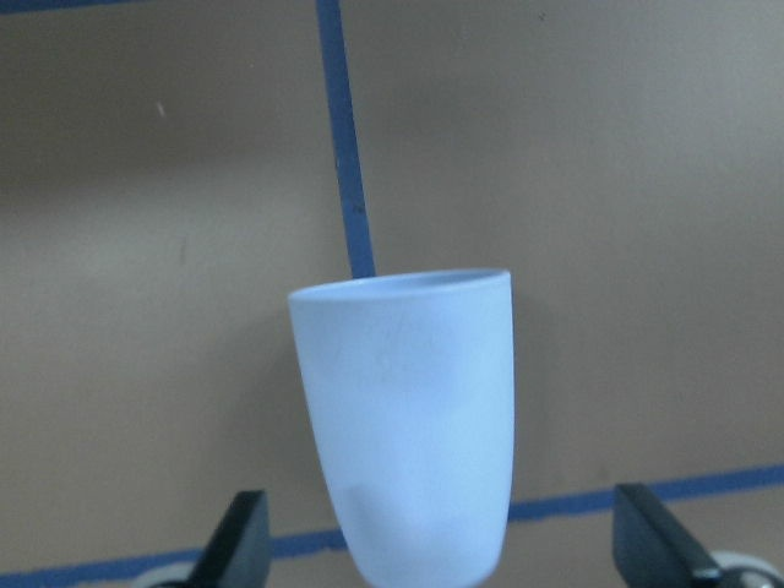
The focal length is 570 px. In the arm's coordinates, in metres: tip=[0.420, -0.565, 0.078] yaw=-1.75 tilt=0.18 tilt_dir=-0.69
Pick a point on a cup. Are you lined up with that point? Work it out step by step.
Cup: at (407, 354)
Where the gripper would land: (431, 489)
Gap right in the image ≈ -0.007 m
Gap up in the image ≈ 0.041 m
Image right, in the arm's axes = (cos(yaw), sin(yaw)) = (cos(-1.75), sin(-1.75)) = (-0.178, -0.984)
Image up, in the arm's axes = (-sin(yaw), cos(yaw)) = (0.984, -0.178)
Move = gap right * image right + gap up * image up = -0.007 * (-0.178, -0.984) + 0.041 * (0.984, -0.178) = (0.042, 0.000) m
Goal = tip + move = (0.420, -0.565) + (0.042, 0.000) = (0.462, -0.565) m
Distance to move = sqrt(0.042^2 + 0.000^2) = 0.042 m
Lined up (within 0.02 m)? 0.042 >= 0.02, so no
